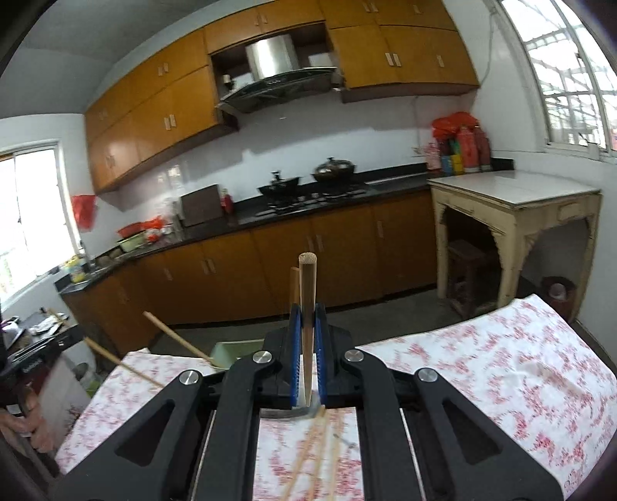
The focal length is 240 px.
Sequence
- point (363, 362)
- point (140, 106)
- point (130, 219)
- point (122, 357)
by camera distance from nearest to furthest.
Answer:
point (363, 362)
point (122, 357)
point (140, 106)
point (130, 219)

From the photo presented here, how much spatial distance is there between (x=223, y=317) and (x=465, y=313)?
1664 millimetres

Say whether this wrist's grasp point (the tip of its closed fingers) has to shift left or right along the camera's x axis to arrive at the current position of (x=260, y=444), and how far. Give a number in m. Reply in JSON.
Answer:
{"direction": "left", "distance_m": 0.078}

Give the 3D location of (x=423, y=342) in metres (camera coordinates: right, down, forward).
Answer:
(0.237, 0.189, 0.425)

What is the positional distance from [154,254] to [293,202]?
1.129 m

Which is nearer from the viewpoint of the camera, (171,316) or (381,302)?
(381,302)

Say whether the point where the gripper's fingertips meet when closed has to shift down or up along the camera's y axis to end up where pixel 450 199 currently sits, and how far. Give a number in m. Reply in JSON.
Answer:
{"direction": "up", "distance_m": 0.293}

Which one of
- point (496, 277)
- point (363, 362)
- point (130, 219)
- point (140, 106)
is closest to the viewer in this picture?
point (363, 362)

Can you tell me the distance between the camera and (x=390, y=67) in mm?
1188

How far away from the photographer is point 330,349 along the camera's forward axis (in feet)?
0.259

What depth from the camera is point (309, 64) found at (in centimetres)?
152.2

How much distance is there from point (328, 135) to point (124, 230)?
2046 millimetres

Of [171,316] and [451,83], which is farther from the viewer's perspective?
[171,316]

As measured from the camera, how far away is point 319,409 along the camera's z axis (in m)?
0.340

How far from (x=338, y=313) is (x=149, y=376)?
1.307 meters

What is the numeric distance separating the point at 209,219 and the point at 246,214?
1.572 ft

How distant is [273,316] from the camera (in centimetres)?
172.1

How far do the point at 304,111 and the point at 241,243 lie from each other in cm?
115.5

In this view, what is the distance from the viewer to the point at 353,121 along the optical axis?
5.502ft

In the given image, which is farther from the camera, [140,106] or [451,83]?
[140,106]

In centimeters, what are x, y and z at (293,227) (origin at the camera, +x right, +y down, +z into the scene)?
(-9.0, -13.8, 142.8)

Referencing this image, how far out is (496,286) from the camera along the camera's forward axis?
1.162 metres

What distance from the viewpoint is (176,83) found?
50.37 inches

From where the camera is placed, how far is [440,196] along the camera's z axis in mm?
1136

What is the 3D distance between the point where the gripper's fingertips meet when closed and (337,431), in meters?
0.299

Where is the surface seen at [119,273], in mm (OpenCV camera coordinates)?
(-1469, 179, 1421)

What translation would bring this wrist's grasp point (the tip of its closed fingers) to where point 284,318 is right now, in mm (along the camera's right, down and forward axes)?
(-179, 460, 1567)
